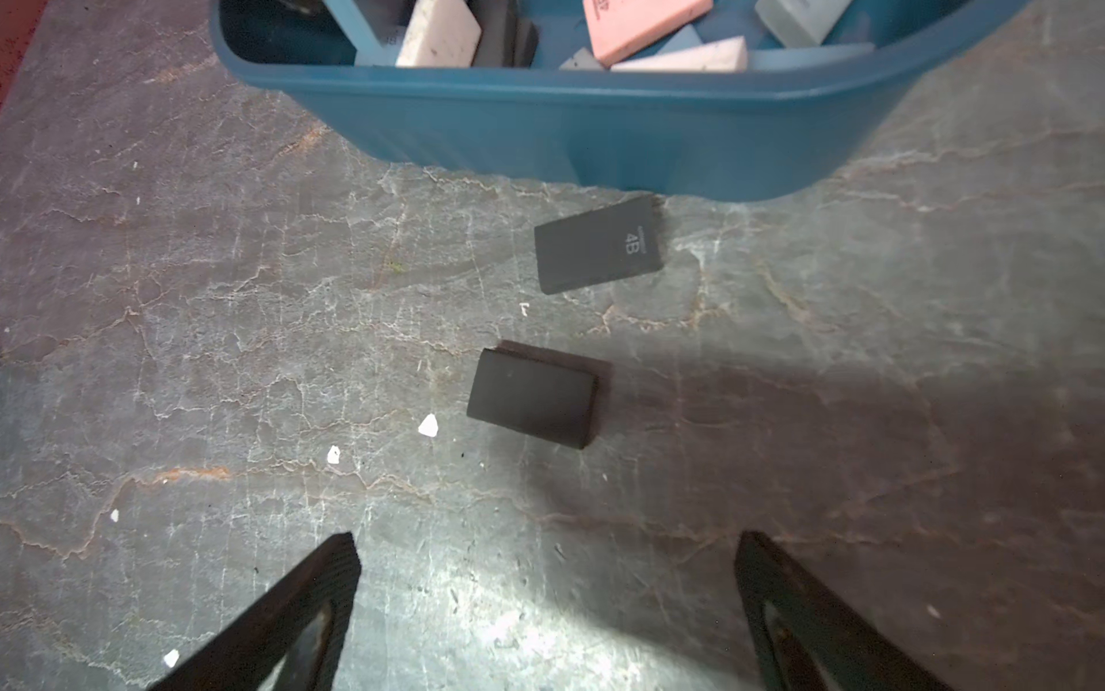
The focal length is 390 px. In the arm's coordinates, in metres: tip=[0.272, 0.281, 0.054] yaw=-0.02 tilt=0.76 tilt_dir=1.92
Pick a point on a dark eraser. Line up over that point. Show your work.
Dark eraser: pixel (596, 248)
Going straight down, the gripper lands at: (586, 526)
Offset right in the image ≈ 0.008 m
Offset up in the image ≈ 0.090 m
Image right, in the arm's axes = (cos(yaw), sin(yaw)) = (cos(-0.02), sin(-0.02)) = (1.000, -0.020)
Image up, in the arm's axes = (-sin(yaw), cos(yaw)) = (0.020, 1.000)
Move = offset right × image right + offset up × image up = 0.008 × (1.000, -0.020) + 0.090 × (0.020, 1.000) = (0.010, 0.090) m
Goal = tip + move = (0.272, 0.281) + (0.010, 0.090) = (0.282, 0.371) m
Length of the move = √(0.010² + 0.090²) = 0.091 m
Lined up to begin with (within 0.02 m)? 0.091 ≥ 0.02, so no
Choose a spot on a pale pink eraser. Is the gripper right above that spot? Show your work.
Pale pink eraser: pixel (627, 25)
Going straight down, the gripper lands at: (586, 526)
Offset right in the image ≈ 0.024 m
Offset up in the image ≈ 0.172 m
Image right, in the arm's axes = (cos(yaw), sin(yaw)) = (cos(-0.02), sin(-0.02)) = (1.000, -0.020)
Image up, in the arm's axes = (-sin(yaw), cos(yaw)) = (0.020, 1.000)
Move = offset right × image right + offset up × image up = 0.024 × (1.000, -0.020) + 0.172 × (0.020, 1.000) = (0.027, 0.172) m
Goal = tip + move = (0.272, 0.281) + (0.027, 0.172) = (0.299, 0.453) m
Length of the move = √(0.027² + 0.172²) = 0.174 m
Lined up (within 0.02 m)? 0.174 ≥ 0.02, so no
